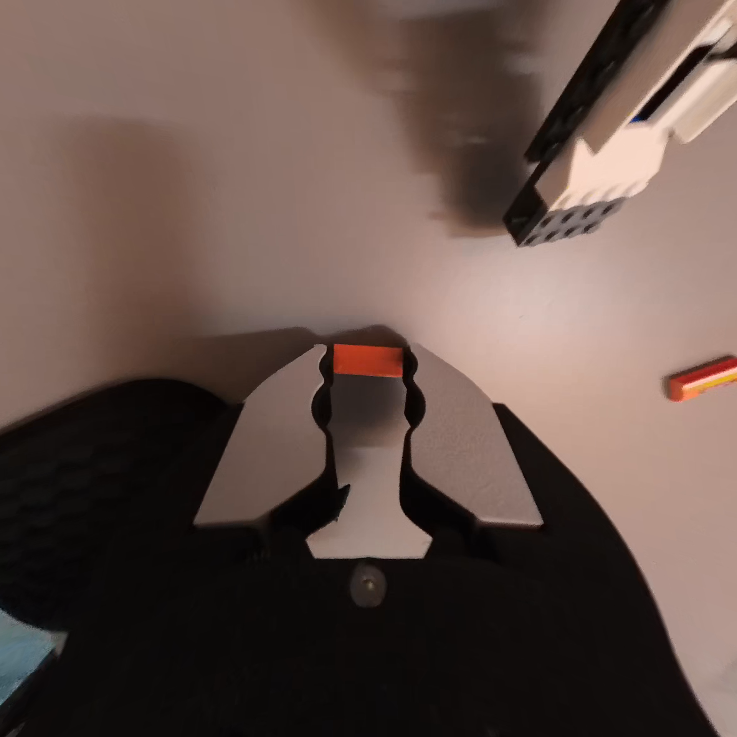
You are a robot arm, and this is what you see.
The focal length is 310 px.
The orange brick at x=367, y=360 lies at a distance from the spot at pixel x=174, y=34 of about 5.3in.
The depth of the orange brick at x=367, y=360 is 5.4in.
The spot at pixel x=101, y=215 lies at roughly 5.0in from the camera.
